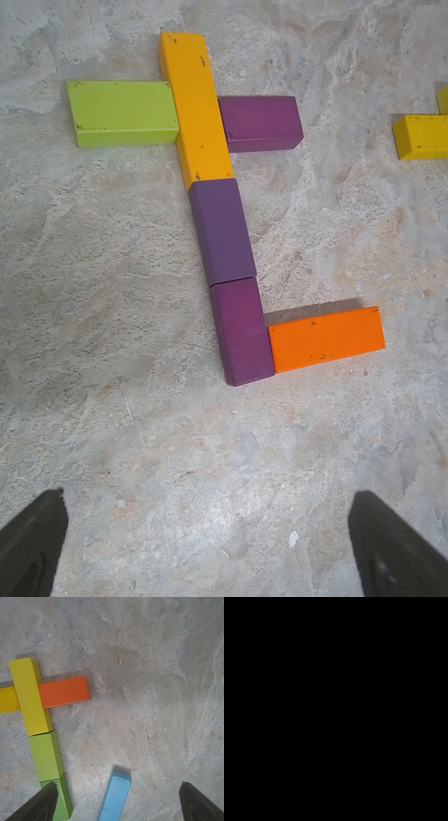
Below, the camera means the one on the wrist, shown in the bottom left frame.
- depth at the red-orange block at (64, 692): 16 centimeters
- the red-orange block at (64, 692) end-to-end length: 6 centimeters
